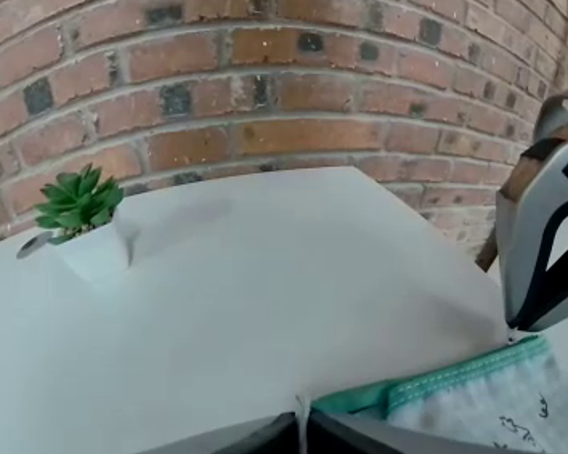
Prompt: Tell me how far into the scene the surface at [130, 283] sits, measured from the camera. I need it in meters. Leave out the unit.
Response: 0.180

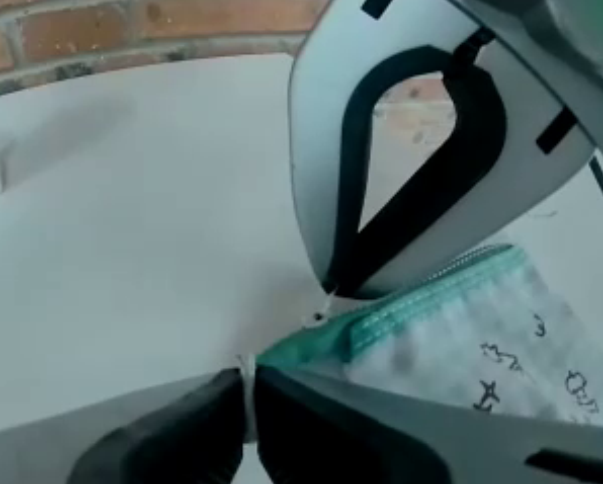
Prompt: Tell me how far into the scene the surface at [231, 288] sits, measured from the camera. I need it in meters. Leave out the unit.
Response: 0.138

